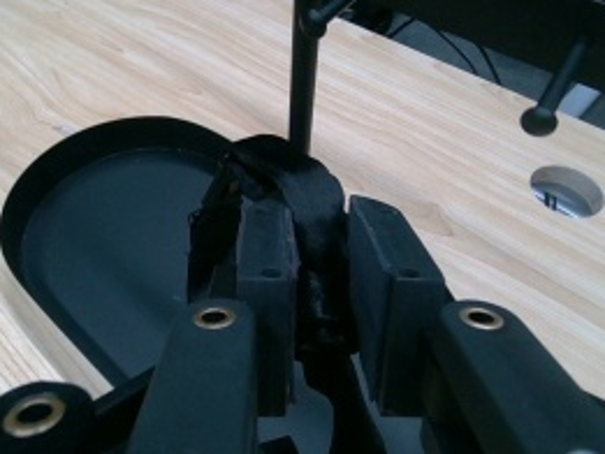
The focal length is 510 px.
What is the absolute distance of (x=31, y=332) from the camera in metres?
0.272

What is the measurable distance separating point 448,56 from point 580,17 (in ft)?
5.110

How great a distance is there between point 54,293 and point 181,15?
31.9 cm

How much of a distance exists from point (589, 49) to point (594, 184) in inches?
10.03

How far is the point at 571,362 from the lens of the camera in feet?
0.917

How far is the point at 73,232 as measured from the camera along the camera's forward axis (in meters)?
0.314

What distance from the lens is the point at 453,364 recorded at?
0.219 feet

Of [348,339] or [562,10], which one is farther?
[562,10]

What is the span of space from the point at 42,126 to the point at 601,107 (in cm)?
155.1

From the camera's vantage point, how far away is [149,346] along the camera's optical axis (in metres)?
0.270

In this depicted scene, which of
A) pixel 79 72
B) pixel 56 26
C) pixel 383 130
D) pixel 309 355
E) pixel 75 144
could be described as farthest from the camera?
pixel 56 26

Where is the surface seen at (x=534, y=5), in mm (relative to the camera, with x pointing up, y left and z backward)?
(64, -67, -148)

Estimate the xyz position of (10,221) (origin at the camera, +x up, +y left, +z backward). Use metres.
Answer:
(0.004, 0.177, -0.296)

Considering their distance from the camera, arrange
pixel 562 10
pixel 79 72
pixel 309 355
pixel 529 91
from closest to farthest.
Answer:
pixel 309 355
pixel 562 10
pixel 79 72
pixel 529 91

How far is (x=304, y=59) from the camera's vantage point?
0.194 m

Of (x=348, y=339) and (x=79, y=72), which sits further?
(x=79, y=72)

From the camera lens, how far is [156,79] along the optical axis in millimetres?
421

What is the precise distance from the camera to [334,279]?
3.88 inches

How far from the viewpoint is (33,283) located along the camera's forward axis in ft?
0.936

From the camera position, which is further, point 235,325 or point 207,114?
point 207,114

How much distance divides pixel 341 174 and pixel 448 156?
3.29 inches

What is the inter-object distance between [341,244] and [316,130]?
0.291 metres

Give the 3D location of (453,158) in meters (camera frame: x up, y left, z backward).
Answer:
(0.050, -0.110, -0.376)
